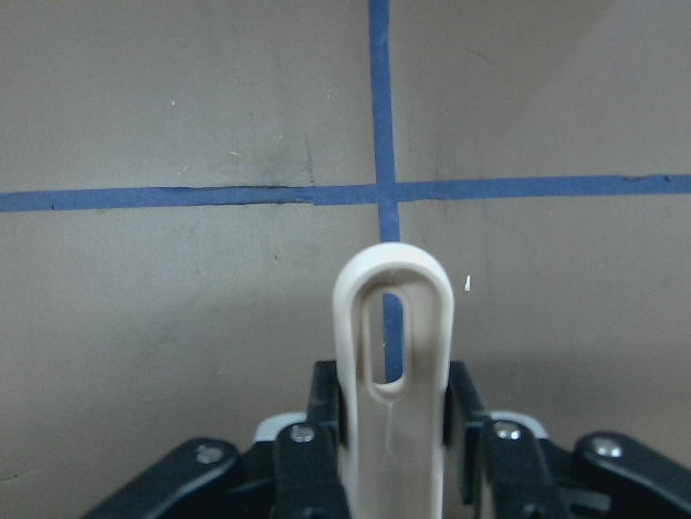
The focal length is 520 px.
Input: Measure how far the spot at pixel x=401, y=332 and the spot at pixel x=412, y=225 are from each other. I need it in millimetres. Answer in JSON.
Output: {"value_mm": 55}
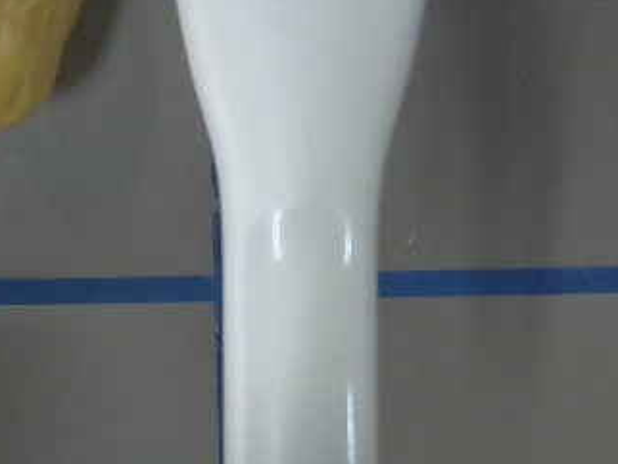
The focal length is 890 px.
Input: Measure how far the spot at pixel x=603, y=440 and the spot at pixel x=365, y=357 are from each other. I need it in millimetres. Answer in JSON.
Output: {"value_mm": 233}
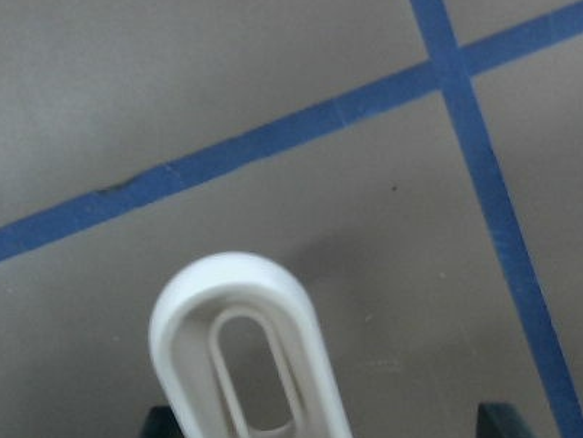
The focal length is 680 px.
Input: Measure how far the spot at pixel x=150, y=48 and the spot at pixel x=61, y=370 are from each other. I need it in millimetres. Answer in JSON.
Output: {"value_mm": 107}
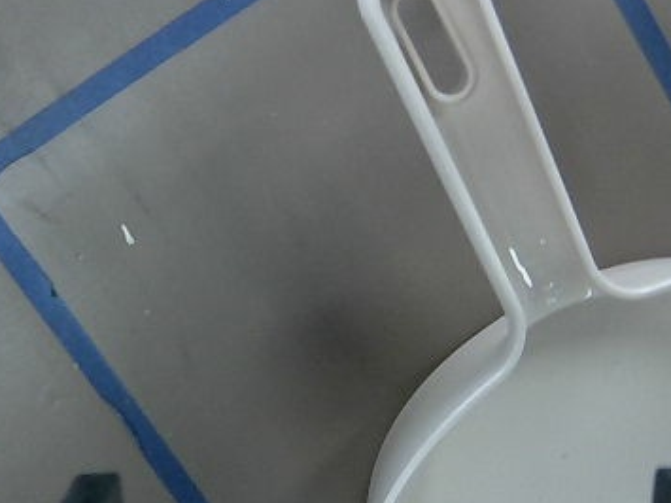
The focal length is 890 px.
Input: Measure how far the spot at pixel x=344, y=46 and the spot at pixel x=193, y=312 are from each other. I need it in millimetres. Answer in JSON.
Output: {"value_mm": 112}
